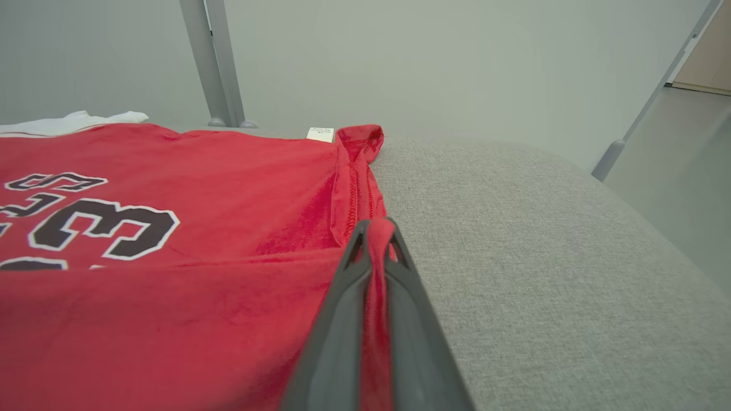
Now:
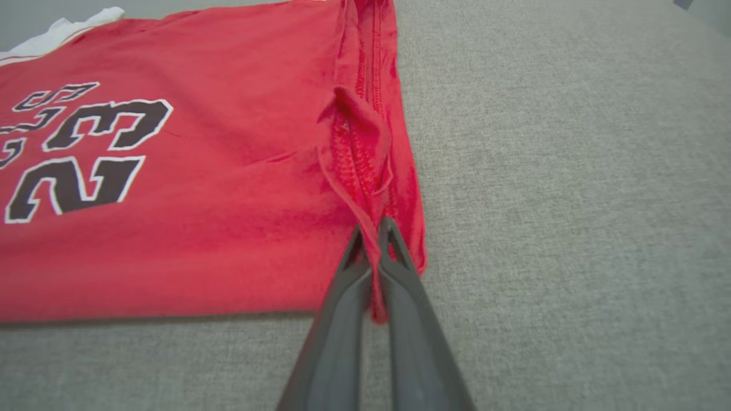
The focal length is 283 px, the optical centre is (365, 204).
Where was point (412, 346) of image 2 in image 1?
on the gripper
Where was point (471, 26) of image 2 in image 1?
[468, 250]
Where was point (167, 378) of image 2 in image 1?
out of view
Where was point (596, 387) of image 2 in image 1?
out of view
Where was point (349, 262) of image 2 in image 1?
on the gripper
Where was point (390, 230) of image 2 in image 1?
moved
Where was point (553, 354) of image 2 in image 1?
out of view
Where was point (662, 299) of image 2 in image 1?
out of view
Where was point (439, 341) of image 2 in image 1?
on the gripper
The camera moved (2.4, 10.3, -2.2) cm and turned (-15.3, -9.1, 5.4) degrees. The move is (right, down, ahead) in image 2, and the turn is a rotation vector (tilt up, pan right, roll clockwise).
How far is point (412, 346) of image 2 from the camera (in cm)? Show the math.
Match in image 1: it moves with the camera, so can't triangulate
Depth by eye: about 6.0 cm
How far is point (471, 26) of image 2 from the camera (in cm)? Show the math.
Match in image 1: (468, 250)
Lens distortion: small
With the camera's turn undone = (468, 250) rotated by (15.3, 9.1, -5.4) degrees = (523, 162)
Shift in y = 162 - 26 = 136 px
Pixels from centre = 162 - 204 = -42 px
Depth = (focal length * move down - pixels from centre * move ahead) / shift = (283 * 10.3 - (-42) * (-2.2)) / 136 = (2914.9 - 92.4) / 136 = 2822.5 / 136 = 20.8 cm
